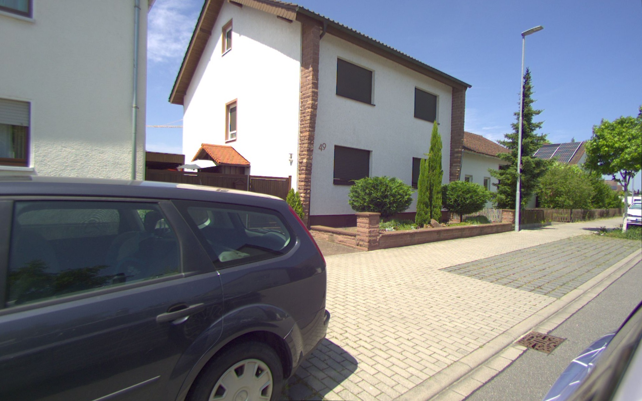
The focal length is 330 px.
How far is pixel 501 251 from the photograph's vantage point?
8.67 meters

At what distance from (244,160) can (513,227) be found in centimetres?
1133

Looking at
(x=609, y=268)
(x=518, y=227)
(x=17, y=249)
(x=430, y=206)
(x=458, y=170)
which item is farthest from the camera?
(x=458, y=170)

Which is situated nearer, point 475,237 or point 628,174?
point 475,237

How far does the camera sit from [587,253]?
29.2 feet

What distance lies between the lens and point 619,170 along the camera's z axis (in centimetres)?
1447

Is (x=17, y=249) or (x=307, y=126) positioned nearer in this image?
(x=17, y=249)

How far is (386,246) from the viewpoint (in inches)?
337

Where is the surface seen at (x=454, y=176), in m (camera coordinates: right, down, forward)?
(6.67, -0.96, 16.08)

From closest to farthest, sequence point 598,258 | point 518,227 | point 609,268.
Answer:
point 609,268, point 598,258, point 518,227

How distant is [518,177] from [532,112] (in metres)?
2.80

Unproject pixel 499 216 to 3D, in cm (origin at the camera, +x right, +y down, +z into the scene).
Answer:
(802, 85, 1460)

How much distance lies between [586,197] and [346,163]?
63.8 ft

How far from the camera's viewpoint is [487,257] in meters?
7.85

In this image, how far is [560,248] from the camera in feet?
31.2

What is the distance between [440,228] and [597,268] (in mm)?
3778

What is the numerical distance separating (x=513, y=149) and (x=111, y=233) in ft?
51.5

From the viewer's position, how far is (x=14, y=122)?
21.0ft

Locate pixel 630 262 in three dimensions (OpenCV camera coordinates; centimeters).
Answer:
(755, 153, 799)

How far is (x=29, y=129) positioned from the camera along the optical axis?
6575mm

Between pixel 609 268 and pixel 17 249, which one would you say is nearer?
pixel 17 249

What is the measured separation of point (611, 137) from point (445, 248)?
1045cm

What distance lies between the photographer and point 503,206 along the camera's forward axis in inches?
586
